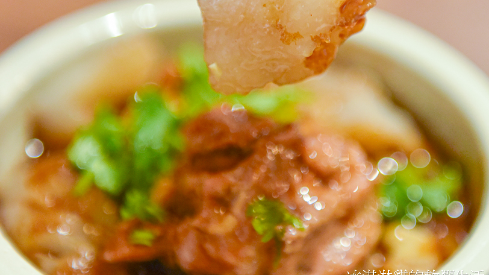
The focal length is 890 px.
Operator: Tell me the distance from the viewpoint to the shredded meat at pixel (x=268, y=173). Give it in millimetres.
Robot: 190 millimetres.
